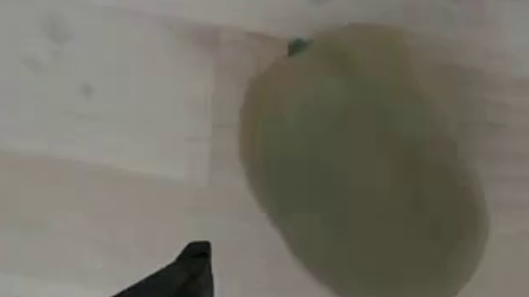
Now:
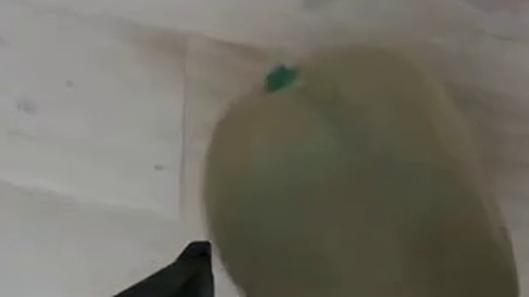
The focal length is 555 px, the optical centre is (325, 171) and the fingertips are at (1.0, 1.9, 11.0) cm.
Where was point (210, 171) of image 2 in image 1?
[246, 121]
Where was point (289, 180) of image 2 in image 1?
[308, 123]
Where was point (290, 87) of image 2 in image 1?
[307, 52]
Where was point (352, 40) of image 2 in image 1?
[349, 27]
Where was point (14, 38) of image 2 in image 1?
[78, 36]
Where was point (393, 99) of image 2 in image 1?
[384, 63]
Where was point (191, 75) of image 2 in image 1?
[220, 63]
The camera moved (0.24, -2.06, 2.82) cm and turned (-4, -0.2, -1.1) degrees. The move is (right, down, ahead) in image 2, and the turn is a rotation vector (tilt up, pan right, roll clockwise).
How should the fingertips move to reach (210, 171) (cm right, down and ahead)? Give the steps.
In image 1: (246, 121)
Lens distortion: small
With the camera's turn undone = (246, 121) rotated by (4, 0.2, 1.1) degrees = (249, 80)
Parallax in y = 80 − 171 = -91 px
Pixels from centre = 80 − 171 = -91 px
Depth = (focal length × move down − pixels from centre × move ahead) / parallax = (555 × (-2.06) − (-91) × 2.82) / (-91) = (-1143.3 − (-256.62)) / (-91) = -886.68 / (-91) = 9.7 cm
Right of the camera = (x − centre x) × depth / focal length = (210 − 325) × 9.7 / 555 = -2.0 cm
Down from the camera = (y − centre y) × depth / focal length = (171 − 171) × 9.7 / 555 = 0.0 cm
Offset = (right, down, depth) − fingertips = (-2.0, 0.0, 9.7) − (1.0, 1.9, 11.0) = (-3.0, -1.9, -1.3) cm
Would the fingertips close on that exact spot? no
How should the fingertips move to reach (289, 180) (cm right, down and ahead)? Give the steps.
In image 1: (308, 123)
Lens distortion: small
With the camera's turn undone = (308, 123) rotated by (4, 0.2, 1.1) degrees = (311, 83)
Parallax in y = 83 − 180 = -97 px
Pixels from centre = 83 − 171 = -88 px
Depth = (focal length × move down − pixels from centre × move ahead) / parallax = (555 × (-2.06) − (-88) × 2.82) / (-97) = (-1143.3 − (-248.16)) / (-97) = -895.14 / (-97) = 9.2 cm
Right of the camera = (x − centre x) × depth / focal length = (289 − 325) × 9.2 / 555 = -0.6 cm
Down from the camera = (y − centre y) × depth / focal length = (180 − 171) × 9.2 / 555 = 0.1 cm
Offset = (right, down, depth) − fingertips = (-0.6, 0.1, 9.2) − (1.0, 1.9, 11.0) = (-1.6, -1.8, -1.8) cm
Would the fingertips close on that exact spot? no
